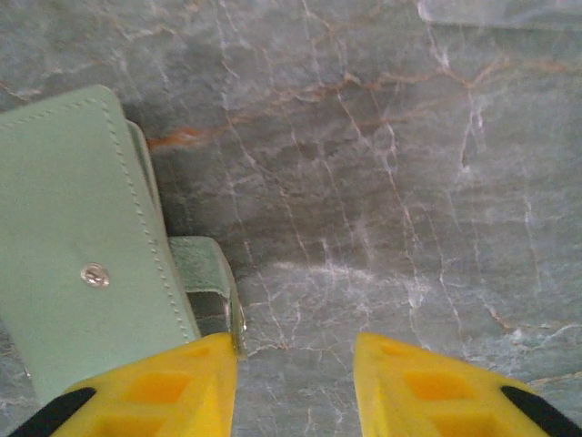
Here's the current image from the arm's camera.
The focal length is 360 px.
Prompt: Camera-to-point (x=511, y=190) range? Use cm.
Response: approximately 10.4 cm

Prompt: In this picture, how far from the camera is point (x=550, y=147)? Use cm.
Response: approximately 9.8 cm

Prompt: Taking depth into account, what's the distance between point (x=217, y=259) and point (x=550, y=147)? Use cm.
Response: approximately 10.7 cm

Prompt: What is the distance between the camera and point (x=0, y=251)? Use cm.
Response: approximately 11.3 cm

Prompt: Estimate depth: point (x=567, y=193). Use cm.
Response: approximately 10.1 cm

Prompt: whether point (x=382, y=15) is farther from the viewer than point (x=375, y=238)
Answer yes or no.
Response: no

